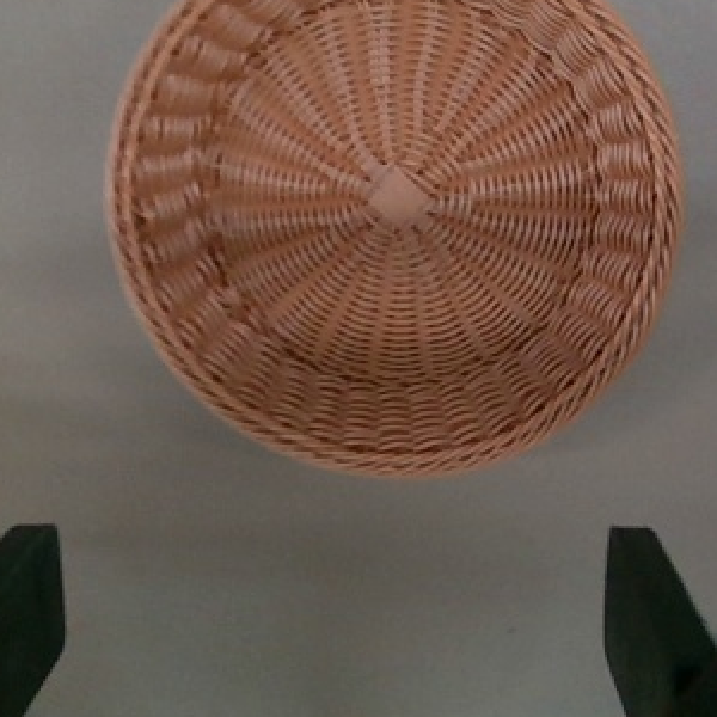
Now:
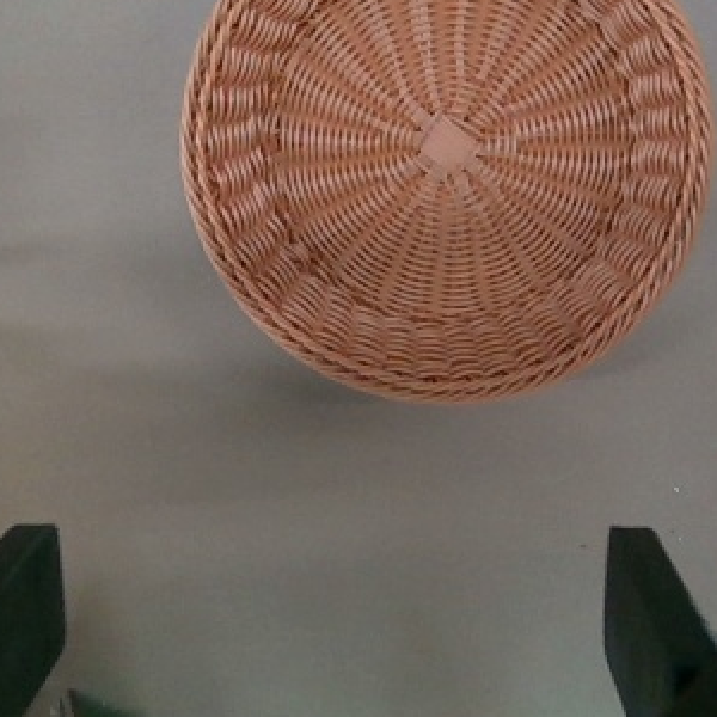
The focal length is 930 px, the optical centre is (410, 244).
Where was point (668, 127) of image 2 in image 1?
[634, 203]
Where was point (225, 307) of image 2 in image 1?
[150, 346]
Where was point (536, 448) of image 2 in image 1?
[469, 524]
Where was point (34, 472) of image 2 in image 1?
out of view
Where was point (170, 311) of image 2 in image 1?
[91, 345]
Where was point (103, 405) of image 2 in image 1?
[12, 437]
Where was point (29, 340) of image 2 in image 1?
out of view
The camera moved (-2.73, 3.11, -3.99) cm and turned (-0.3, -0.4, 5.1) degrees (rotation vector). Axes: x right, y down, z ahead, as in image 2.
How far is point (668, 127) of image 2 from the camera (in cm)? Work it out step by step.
Same point in image 1: (634, 203)
Lens distortion: small
Without the rotation = (634, 203) rotated by (0.3, 0.4, -5.1) degrees = (636, 178)
Shift in y = 178 - 127 = 51 px
Pixels from centre = 178 - 244 = -66 px
Depth = (focal length * move down - pixels from centre * move ahead) / shift = (930 * 3.11 - (-66) * (-3.99)) / 51 = (2892.3 - 263.34) / 51 = 2628.96 / 51 = 51.5 cm
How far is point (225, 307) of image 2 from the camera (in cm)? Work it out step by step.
Same point in image 1: (150, 346)
Lens distortion: small
Without the rotation = (150, 346) rotated by (0.3, 0.4, -5.1) degrees = (167, 363)
Shift in x = 167 - 225 = -58 px
Pixels from centre = 167 - 410 = -243 px
Depth = (focal length * move right - pixels from centre * move ahead) / shift = (930 * (-2.73) - (-243) * (-3.99)) / (-58) = (-2538.9 - 969.57) / (-58) = -3508.47 / (-58) = 60.5 cm
